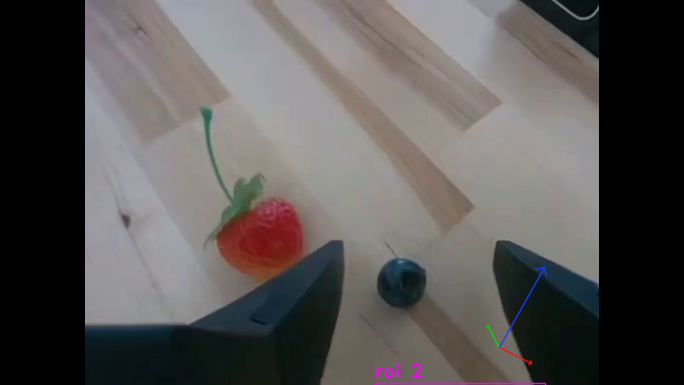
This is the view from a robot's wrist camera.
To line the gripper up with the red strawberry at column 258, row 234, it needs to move 0.05 m left.
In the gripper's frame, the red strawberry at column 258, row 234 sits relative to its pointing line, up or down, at 0.01 m up.
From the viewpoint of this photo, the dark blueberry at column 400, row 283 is 0.11 m away.
